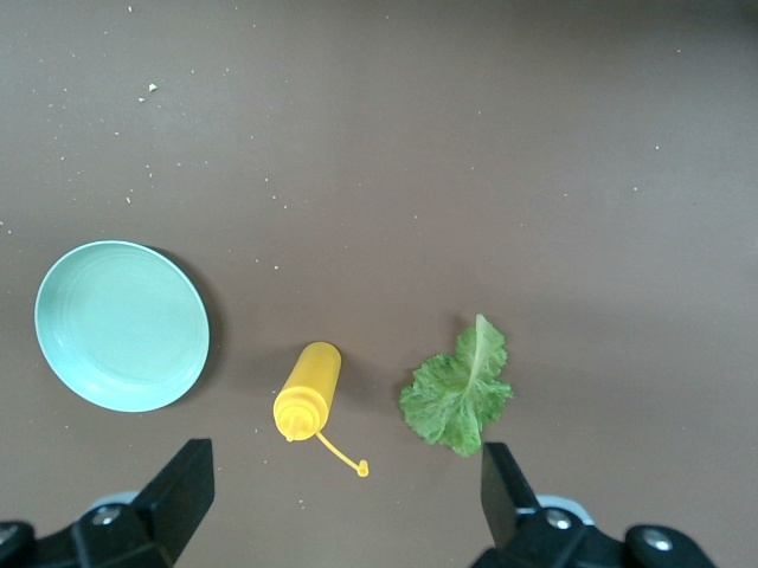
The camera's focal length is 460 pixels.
Shove the bottle at pixel x=303, y=401 away from the lettuce: does it go right or left in this picture?
[a] right
[b] left
b
If the bottle at pixel x=303, y=401 and the lettuce were swept rightward together in the camera's view, which of the bottle at pixel x=303, y=401 or the lettuce would be at the back, liable to be bumped from behind?
[a] the lettuce
[b] the bottle
b
